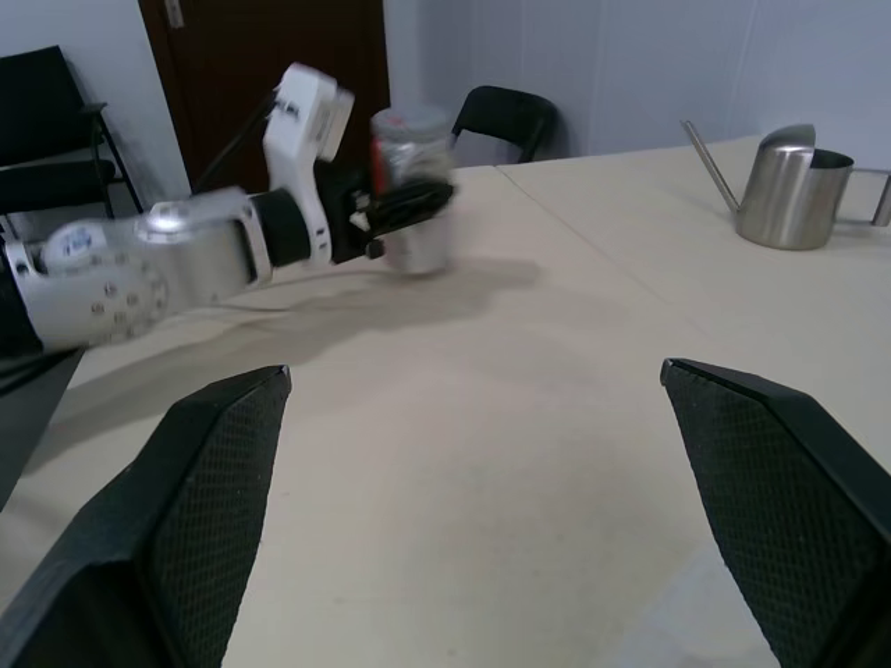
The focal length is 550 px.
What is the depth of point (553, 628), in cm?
20.5
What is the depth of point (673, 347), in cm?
35.6
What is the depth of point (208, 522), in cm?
6.6
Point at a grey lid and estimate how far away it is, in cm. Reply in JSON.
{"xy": [409, 124], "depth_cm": 37.9}
